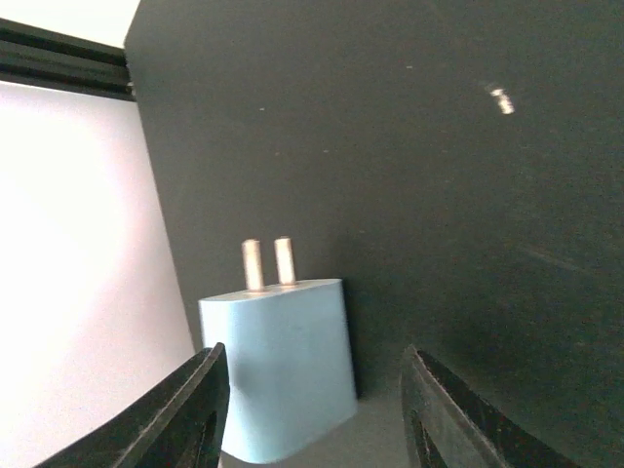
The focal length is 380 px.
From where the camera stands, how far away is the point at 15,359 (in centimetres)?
21.3

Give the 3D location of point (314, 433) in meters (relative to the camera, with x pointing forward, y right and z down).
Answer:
(0.105, 0.000, 0.057)

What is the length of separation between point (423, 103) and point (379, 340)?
0.068 meters

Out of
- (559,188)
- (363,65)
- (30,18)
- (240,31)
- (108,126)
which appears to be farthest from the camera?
(108,126)

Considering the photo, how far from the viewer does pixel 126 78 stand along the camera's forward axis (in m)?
0.303

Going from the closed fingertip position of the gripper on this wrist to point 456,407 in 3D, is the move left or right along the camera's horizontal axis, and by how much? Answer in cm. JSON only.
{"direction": "right", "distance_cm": 2.4}

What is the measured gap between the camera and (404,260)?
10.6 centimetres

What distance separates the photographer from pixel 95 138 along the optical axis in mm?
288

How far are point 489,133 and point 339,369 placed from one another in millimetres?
77

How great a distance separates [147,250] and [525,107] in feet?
0.887

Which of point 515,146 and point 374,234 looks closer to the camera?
point 515,146

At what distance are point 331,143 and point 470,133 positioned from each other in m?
0.046

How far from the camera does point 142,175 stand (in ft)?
0.999

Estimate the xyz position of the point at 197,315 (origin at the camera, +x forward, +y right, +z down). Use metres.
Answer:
(0.209, -0.065, 0.047)

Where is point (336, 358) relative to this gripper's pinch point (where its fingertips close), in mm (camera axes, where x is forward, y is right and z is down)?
(19, 6, 6)

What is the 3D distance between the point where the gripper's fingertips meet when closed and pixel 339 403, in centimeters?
2.7

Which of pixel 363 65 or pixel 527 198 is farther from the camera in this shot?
pixel 363 65

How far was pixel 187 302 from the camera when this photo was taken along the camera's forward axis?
0.217m

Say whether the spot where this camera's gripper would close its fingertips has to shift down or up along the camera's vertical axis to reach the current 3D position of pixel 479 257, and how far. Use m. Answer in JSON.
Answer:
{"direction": "up", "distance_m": 0.026}

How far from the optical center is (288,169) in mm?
141

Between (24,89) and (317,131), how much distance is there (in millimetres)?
261

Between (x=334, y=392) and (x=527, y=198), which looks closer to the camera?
(x=527, y=198)

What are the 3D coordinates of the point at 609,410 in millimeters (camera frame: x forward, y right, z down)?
(73, 58, 36)

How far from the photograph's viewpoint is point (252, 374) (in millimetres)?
98

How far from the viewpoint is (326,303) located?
11.5 cm

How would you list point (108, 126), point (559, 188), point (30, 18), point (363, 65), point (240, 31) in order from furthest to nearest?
point (108, 126)
point (30, 18)
point (240, 31)
point (363, 65)
point (559, 188)

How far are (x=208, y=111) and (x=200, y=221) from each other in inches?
2.15
